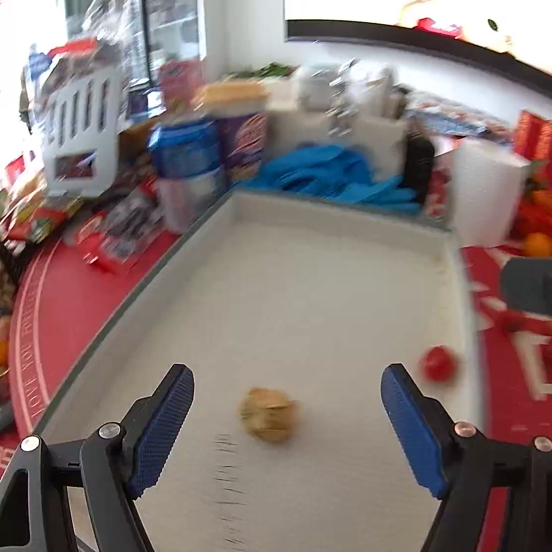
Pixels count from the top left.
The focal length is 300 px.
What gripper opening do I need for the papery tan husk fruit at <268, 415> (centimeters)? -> Looks like 2.8 centimeters.
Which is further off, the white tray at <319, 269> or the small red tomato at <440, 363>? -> My answer is the white tray.
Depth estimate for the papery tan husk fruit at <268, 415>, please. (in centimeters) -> 13.2 centimeters.
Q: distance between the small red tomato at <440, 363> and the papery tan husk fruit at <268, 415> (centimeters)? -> Roughly 9.8 centimeters in a straight line.
